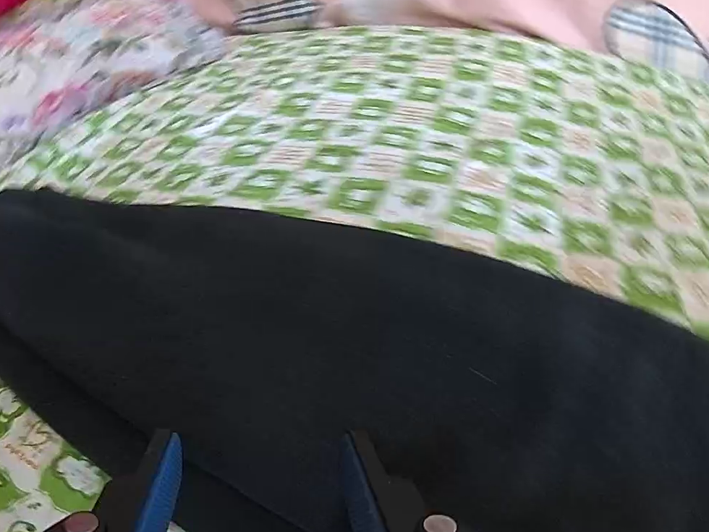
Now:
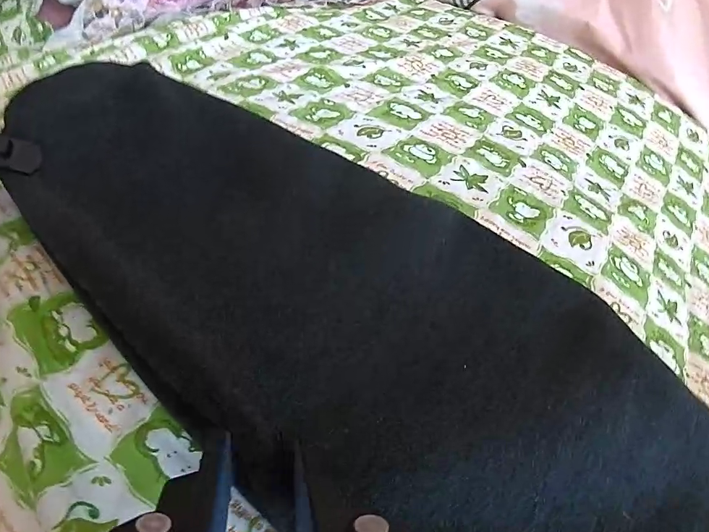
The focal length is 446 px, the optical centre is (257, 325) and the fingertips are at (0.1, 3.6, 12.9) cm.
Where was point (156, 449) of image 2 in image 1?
[66, 473]
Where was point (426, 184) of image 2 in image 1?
[265, 207]
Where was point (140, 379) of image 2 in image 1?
[53, 428]
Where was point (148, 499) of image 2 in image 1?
[71, 511]
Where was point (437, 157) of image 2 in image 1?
[277, 180]
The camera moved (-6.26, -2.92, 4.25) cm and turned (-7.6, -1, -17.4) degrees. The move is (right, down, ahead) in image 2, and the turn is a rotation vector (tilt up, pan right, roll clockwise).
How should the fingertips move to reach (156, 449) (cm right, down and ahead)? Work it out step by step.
In image 1: (66, 473)
Lens distortion: too large to triangulate
Depth by eye ≈ 14.9 cm
Right of the camera ≈ -3.5 cm
Down from the camera ≈ 4.3 cm
Offset = (right, down, depth) - fingertips = (-3.5, 4.3, 14.9) - (0.1, 3.6, 12.9) = (-3.6, 0.7, 2.0) cm
Is that point where the fingertips would close? no
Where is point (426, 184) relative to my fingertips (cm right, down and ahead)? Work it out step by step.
In image 1: (265, 207)
Lens distortion: too large to triangulate
Depth by eye ≈ 25.3 cm
Right of the camera ≈ 10.5 cm
Down from the camera ≈ -8.8 cm
Offset = (right, down, depth) - fingertips = (10.5, -8.8, 25.3) - (0.1, 3.6, 12.9) = (10.4, -12.4, 12.4) cm
Is that point where the fingertips would close? no
